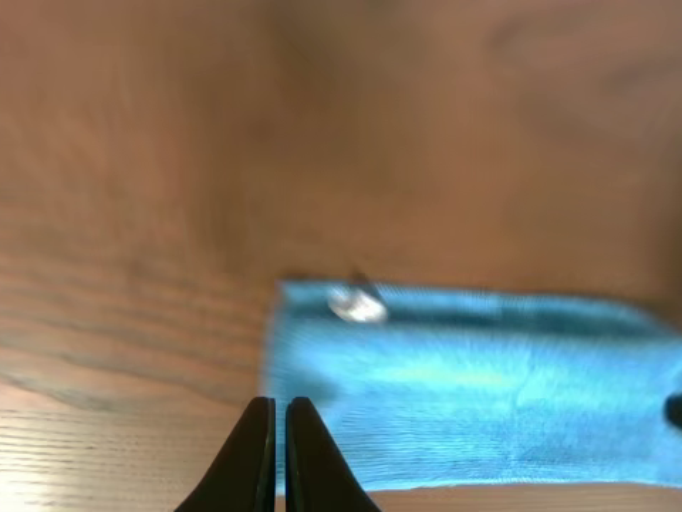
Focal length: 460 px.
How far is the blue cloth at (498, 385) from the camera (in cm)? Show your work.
Physical size ≈ 12.3 cm
Edges: (493, 484), (504, 294)
Apparent size = √((504 − 493)² + (484 − 294)²) = 190 px
Depth = focal length × physical size / apparent size = 460 × 12.3 / 190 = 29.8 cm
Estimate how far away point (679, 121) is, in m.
0.360
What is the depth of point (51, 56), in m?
0.228
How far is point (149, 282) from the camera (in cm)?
23.9
